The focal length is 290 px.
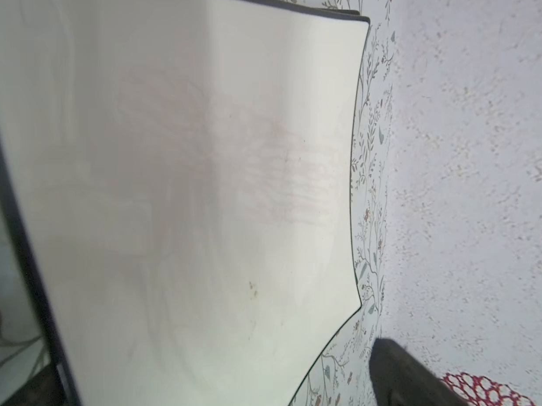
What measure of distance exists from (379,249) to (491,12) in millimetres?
295

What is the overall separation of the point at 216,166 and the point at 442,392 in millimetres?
111

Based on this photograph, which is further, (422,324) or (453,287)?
(422,324)

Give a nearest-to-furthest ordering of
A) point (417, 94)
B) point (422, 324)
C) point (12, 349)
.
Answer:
point (12, 349) → point (417, 94) → point (422, 324)

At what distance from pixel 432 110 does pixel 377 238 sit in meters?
0.176

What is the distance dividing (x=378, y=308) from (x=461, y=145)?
258 millimetres

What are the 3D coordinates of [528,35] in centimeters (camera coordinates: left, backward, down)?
(-27.1, -34.6, -16.9)

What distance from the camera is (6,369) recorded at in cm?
8.7

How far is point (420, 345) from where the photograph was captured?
0.584 metres

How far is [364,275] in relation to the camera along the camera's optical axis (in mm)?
408

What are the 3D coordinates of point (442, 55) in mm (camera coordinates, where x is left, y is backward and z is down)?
(-209, -388, -173)

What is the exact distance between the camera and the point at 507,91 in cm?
37.3

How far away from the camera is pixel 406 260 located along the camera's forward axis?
530 mm

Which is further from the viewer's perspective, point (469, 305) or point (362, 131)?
point (469, 305)

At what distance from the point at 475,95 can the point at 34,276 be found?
46.6 cm

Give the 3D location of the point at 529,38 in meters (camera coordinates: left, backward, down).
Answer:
(-0.272, -0.346, -0.166)

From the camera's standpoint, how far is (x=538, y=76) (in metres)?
0.356

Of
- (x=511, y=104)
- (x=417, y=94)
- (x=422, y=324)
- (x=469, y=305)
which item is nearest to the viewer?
(x=511, y=104)

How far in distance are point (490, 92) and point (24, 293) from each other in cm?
47.2

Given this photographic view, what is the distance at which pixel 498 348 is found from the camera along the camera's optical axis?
509 millimetres

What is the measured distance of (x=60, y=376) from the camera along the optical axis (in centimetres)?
7.3

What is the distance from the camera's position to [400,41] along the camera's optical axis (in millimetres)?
391

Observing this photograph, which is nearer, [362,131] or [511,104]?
[362,131]
